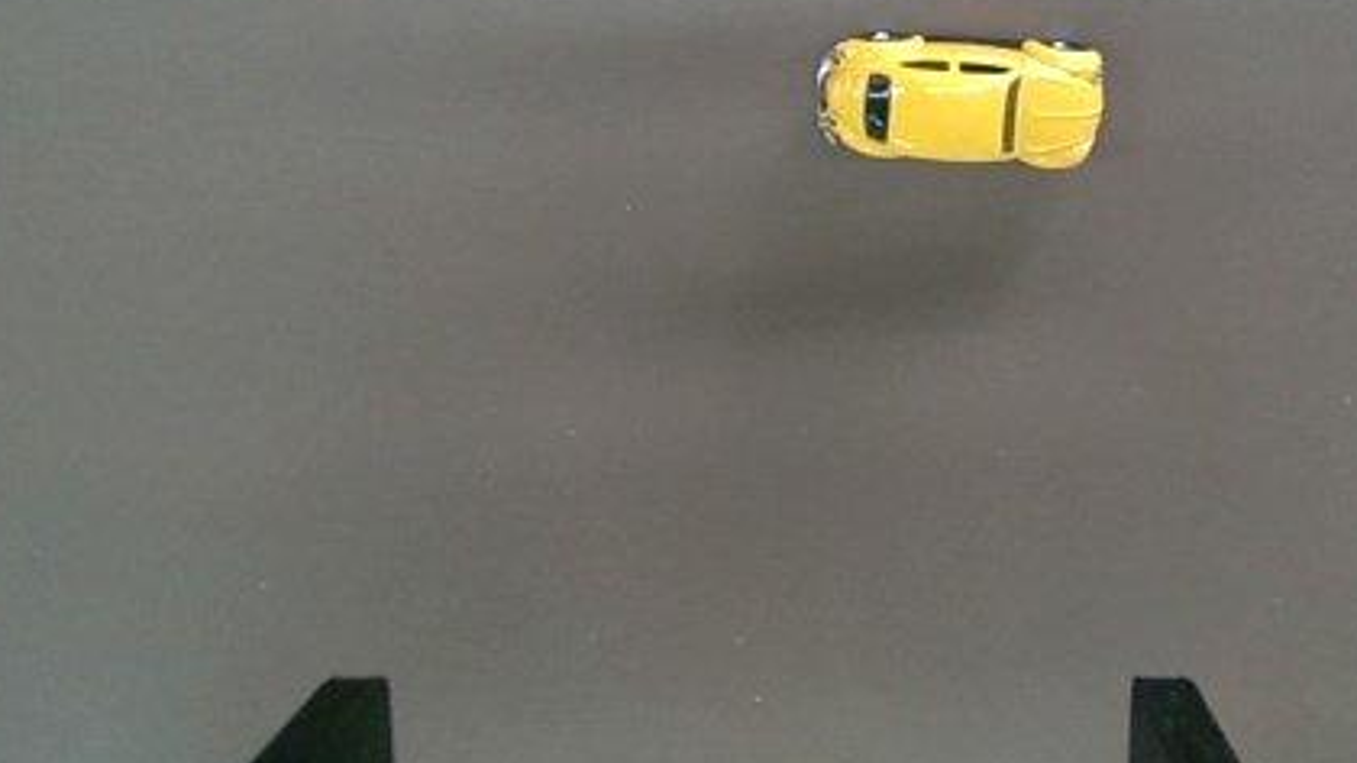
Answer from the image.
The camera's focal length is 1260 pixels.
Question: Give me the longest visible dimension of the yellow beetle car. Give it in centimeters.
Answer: 10.7 cm

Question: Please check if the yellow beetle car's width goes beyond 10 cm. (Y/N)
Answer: N

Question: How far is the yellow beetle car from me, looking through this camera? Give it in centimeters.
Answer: 46.5 cm

